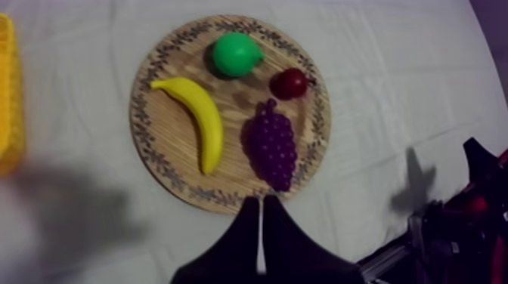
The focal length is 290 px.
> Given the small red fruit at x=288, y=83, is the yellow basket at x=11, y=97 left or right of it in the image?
left
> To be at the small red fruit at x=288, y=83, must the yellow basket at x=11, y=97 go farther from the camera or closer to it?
farther
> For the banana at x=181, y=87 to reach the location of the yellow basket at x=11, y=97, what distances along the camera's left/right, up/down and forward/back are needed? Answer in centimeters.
left by 18.3 centimetres, down by 2.5 centimetres, back by 14.5 centimetres
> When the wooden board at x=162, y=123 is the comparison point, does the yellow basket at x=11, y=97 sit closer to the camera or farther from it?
closer
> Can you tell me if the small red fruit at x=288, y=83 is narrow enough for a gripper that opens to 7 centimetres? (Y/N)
Y
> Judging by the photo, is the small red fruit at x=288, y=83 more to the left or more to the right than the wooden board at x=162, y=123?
right
